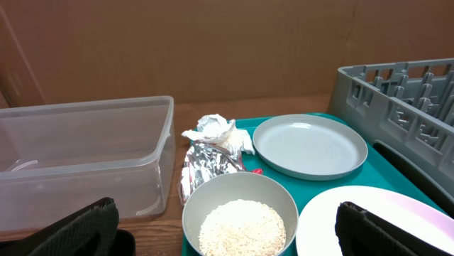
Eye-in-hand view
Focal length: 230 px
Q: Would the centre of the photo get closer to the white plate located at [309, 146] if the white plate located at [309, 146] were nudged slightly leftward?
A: Yes
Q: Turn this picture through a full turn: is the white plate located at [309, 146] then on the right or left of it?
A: Right
